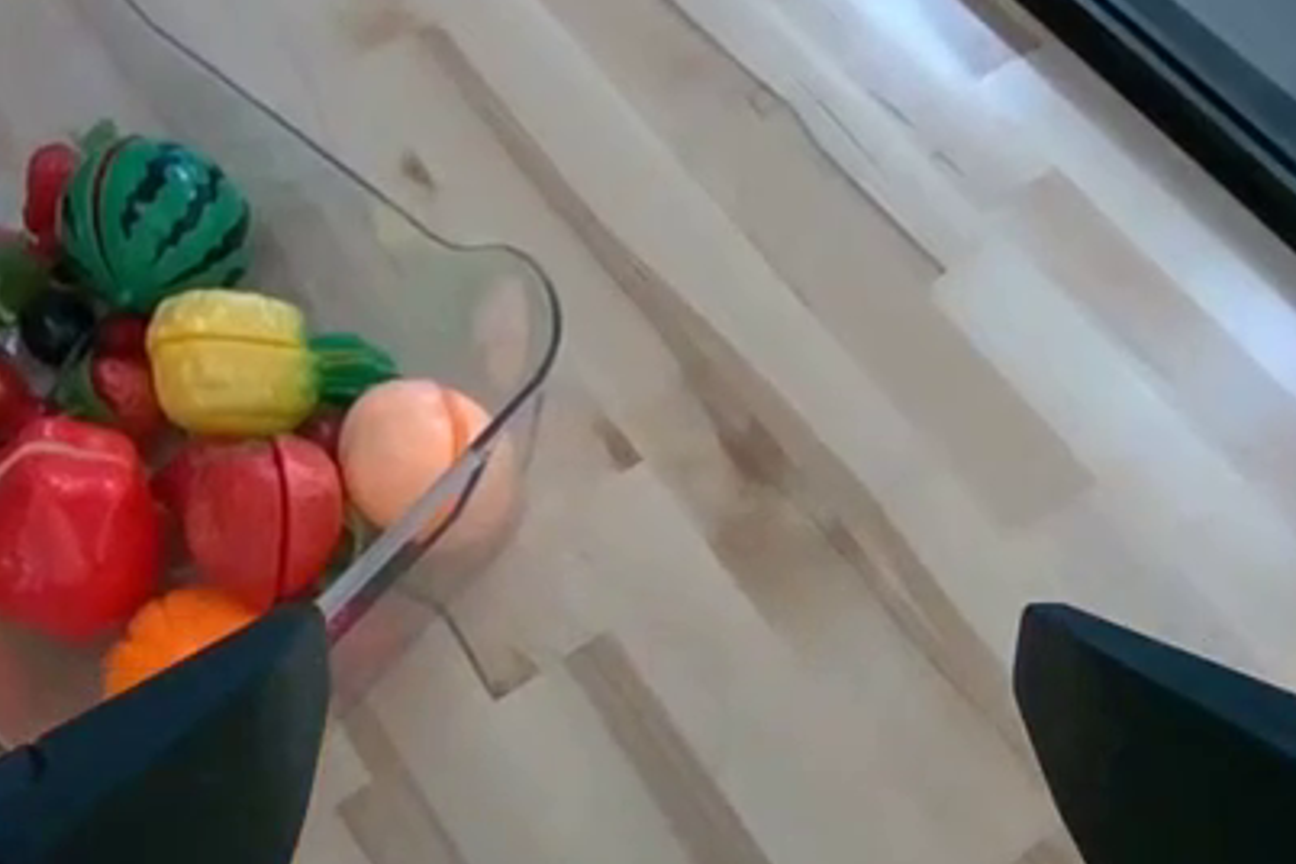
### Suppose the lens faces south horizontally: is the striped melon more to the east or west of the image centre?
east

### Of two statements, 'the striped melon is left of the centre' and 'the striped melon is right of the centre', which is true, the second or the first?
the first

